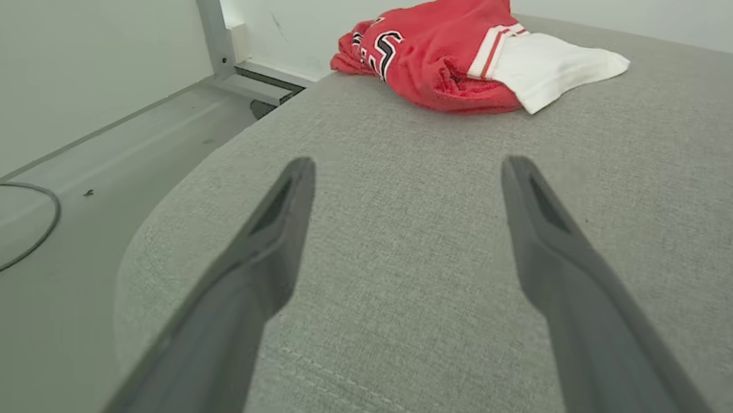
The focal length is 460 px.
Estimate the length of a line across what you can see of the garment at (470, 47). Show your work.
Physical size ≈ 22.2 cm
Endpoints: (339, 47), (586, 47)
Size in the image = 586 − 339 = 247 px
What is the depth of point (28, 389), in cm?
53.0
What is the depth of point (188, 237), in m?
0.290
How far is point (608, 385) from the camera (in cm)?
6.3
